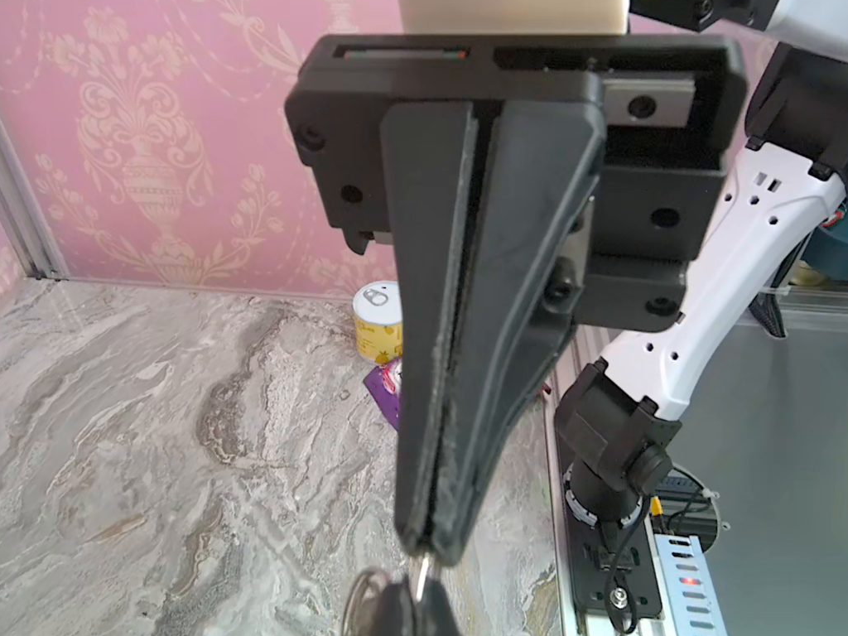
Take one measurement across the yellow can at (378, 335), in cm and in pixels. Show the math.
True size ≈ 9.1 cm
Edge pixels: (375, 283), (381, 364)
Size in pixels = √((381 − 375)² + (364 − 283)²) = 81 px
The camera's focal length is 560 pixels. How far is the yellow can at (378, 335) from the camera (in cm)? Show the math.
Distance = focal length × true size / size in pixels = 560 × 9.1 / 81 = 62.9 cm
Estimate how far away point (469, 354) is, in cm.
9.8
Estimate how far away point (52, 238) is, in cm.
82.5
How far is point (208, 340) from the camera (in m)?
0.696
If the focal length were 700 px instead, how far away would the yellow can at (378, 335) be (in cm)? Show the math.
Distance = focal length × true size / size in pixels = 700 × 9.1 / 81 = 78.6 cm
